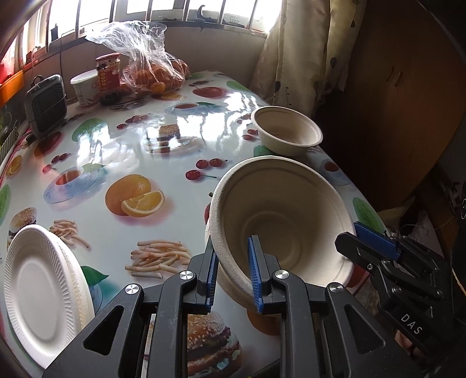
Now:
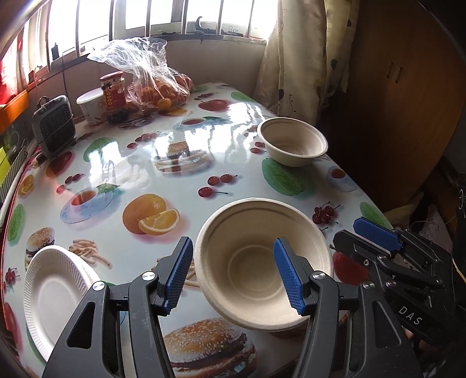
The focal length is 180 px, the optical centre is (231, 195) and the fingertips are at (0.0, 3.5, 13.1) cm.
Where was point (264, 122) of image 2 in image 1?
[258, 109]
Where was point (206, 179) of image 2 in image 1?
[195, 162]
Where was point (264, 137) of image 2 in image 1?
[257, 123]
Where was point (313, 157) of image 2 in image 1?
[307, 146]
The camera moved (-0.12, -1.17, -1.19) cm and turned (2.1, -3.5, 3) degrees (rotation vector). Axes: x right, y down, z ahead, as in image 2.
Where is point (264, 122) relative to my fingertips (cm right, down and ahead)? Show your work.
Same point in image 1: (258, 109)
Lens distortion: small
With the camera's turn undone = (258, 109) rotated by (-2.1, 3.5, -3) degrees = (264, 115)
Disparity in y = 115 - 122 = -7 px, too small to triangulate
Depth by eye ≈ 31.4 cm
Right of the camera ≈ 6.1 cm
Down from the camera ≈ -13.7 cm
From the fingertips = (right, down, depth) - fingertips = (6.1, -13.7, 31.4) - (0.0, 3.5, 13.1) = (6.1, -17.2, 18.3) cm
Would closing now pinch that exact spot? no
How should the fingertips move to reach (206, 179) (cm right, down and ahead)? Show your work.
Same point in image 1: (195, 162)
Lens distortion: small
With the camera's turn undone = (195, 162) rotated by (-2.1, 3.5, -3) degrees = (205, 171)
Disparity in y = 171 - 179 = -8 px, too small to triangulate
Depth by eye ≈ 27.0 cm
Right of the camera = (x - centre x) * depth / focal length = (206 - 231) * 27.0 / 180 = -3.8 cm
Down from the camera = (y - centre y) * depth / focal length = (179 - 195) * 27.0 / 180 = -2.4 cm
From the fingertips = (right, down, depth) - fingertips = (-3.8, -2.4, 27.0) - (0.0, 3.5, 13.1) = (-3.8, -5.9, 13.9) cm
Would closing now pinch that exact spot? no
